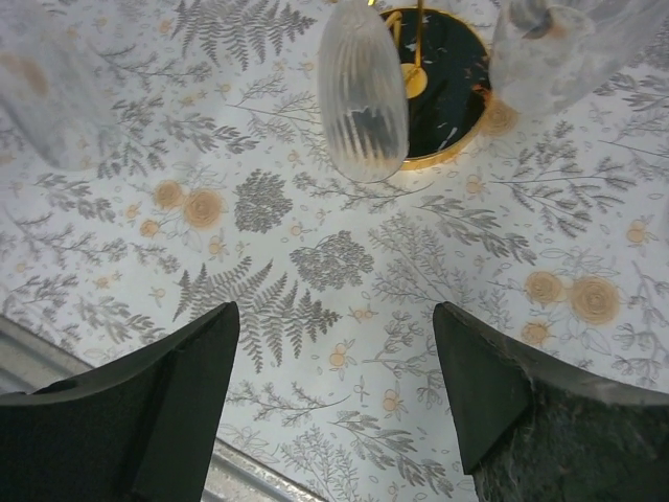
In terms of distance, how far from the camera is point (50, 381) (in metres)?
0.389

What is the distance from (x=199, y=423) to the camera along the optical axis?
106 mm

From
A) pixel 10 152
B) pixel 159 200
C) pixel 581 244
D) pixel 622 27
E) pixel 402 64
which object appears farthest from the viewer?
pixel 10 152

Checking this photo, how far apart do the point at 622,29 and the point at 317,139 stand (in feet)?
0.856

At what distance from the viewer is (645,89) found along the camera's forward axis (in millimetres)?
359

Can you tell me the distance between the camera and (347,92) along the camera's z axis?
0.657 ft

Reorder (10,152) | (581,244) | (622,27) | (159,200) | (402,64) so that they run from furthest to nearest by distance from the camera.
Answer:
(10,152), (159,200), (402,64), (581,244), (622,27)

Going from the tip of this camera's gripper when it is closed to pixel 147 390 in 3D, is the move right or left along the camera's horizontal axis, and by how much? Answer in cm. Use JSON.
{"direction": "left", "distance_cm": 3.6}

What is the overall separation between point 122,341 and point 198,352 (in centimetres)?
33.4

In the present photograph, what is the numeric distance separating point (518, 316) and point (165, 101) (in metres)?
0.402

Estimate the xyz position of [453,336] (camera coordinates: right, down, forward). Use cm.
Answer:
(3.4, 2.4, 12.2)

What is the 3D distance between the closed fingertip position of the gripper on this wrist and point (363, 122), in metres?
0.117

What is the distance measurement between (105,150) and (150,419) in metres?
0.427

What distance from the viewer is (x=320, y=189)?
1.262 feet

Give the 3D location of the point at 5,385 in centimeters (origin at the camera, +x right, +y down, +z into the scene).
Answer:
(-32.5, 12.7, 39.5)

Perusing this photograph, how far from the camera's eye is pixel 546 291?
34.3cm

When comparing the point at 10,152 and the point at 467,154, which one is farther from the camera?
the point at 10,152

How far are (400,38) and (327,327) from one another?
0.274 meters

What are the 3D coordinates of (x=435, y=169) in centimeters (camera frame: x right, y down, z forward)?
(8.9, -7.8, 37.3)

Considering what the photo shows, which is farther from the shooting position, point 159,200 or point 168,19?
point 168,19

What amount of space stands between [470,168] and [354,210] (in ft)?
0.365

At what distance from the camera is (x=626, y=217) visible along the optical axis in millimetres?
344

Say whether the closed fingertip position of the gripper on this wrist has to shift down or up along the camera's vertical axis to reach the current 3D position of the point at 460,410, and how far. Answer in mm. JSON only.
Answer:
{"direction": "down", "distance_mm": 26}

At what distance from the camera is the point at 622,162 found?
0.352m

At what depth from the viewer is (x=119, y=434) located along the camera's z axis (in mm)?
68

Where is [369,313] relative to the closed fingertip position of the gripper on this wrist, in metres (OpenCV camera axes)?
(0.028, 0.032, 0.211)

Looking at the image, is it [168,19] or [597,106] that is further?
[168,19]
